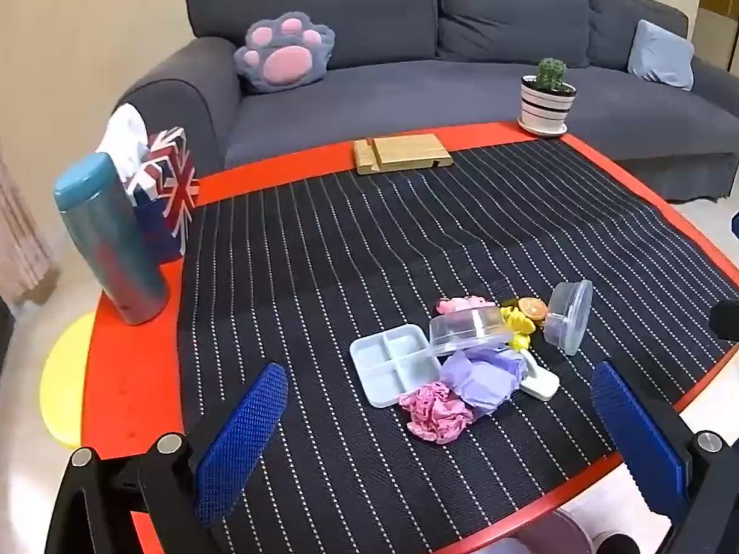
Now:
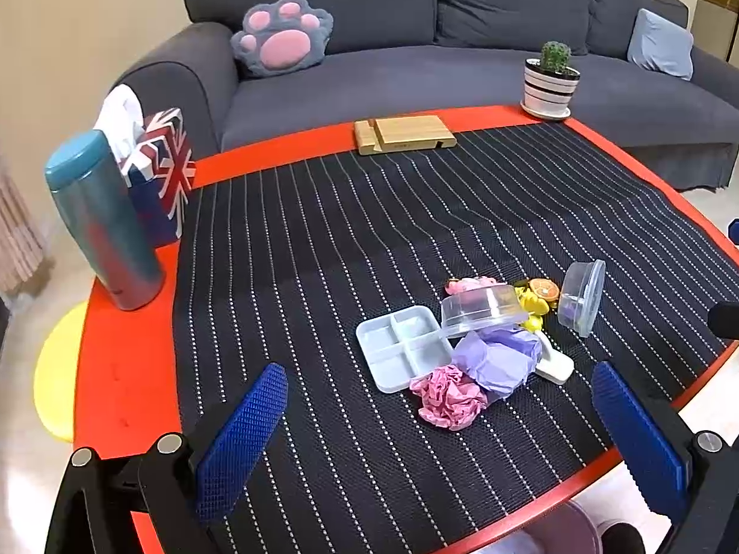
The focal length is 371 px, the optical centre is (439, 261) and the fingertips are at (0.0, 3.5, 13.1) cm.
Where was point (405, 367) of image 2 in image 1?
[396, 383]
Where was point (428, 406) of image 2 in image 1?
[416, 420]
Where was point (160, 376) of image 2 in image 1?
[165, 389]
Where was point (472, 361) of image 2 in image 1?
[458, 379]
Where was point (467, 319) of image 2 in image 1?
[454, 339]
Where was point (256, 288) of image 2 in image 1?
[256, 306]
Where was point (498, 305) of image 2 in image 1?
[484, 326]
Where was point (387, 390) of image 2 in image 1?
[378, 405]
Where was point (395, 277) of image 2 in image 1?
[388, 296]
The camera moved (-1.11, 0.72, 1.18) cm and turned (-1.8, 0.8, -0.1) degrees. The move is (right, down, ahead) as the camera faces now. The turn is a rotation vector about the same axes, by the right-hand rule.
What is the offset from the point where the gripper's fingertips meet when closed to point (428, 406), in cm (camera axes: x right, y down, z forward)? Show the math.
In image 1: (416, 420)
Lens distortion: small
With the camera's turn undone = (416, 420) rotated by (1.8, -0.8, 0.1) degrees = (411, 406)
Shift in x = 411 - 428 = -17 px
Pixels from centre = 411 - 439 = -28 px
Depth = (focal length * move right - pixels from centre * move ahead) / shift = (371 * (-1.11) - (-28) * 1.18) / (-17) = (-411.81 - (-33.04)) / (-17) = -378.77 / (-17) = 22.3 cm
Right of the camera: about -0.7 cm
Down from the camera: about 9.2 cm
From the fingertips = (right, down, depth) - fingertips = (-0.7, 9.2, 22.3) - (0.0, 3.5, 13.1) = (-0.7, 5.7, 9.2) cm
If I closed now, would that point be between the fingertips? no
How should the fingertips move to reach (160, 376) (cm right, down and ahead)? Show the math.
In image 1: (165, 389)
Lens distortion: too large to triangulate
Depth by eye: about 21.7 cm
Right of the camera: about -21.5 cm
Down from the camera: about 8.9 cm
From the fingertips = (right, down, depth) - fingertips = (-21.5, 8.9, 21.7) - (0.0, 3.5, 13.1) = (-21.5, 5.4, 8.6) cm
If I closed now, would that point be between the fingertips? no
